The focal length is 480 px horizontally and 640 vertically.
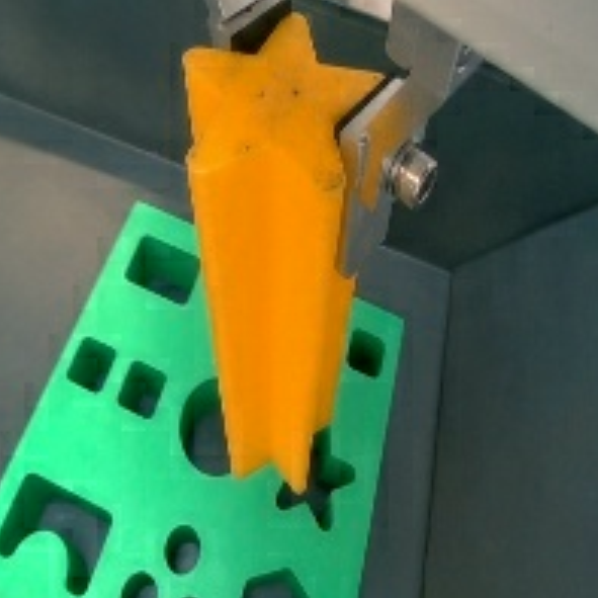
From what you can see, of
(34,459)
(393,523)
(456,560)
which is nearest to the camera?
(34,459)

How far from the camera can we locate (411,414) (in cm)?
40.2

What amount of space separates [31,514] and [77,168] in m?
0.250

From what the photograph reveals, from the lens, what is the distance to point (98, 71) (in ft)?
1.436

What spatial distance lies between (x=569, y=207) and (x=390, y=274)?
0.154 m

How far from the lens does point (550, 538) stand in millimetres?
306

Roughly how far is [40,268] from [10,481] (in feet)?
0.528

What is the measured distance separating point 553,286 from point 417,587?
0.669 feet

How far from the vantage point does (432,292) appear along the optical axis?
450 millimetres

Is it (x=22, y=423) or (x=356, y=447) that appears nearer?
(x=356, y=447)

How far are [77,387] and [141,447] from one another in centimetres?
5.7

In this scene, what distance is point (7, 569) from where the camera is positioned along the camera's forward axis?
27.6cm

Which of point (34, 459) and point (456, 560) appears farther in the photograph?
point (456, 560)

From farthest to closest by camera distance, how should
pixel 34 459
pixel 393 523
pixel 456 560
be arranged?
pixel 393 523, pixel 456 560, pixel 34 459

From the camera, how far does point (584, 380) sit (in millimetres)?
333

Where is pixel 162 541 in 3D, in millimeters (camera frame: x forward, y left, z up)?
(293, 85, -113)

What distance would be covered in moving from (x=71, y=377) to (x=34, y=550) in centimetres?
8.8

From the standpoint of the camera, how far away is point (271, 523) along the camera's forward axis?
30.6 centimetres

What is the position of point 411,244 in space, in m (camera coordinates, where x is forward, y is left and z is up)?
(0.459, -0.108, 0.040)

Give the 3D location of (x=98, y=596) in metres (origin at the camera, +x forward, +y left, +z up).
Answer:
(0.277, 0.119, -0.132)

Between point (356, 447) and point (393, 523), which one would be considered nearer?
point (356, 447)

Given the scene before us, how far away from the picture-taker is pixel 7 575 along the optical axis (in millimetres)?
275

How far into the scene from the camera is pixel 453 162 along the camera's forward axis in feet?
1.330
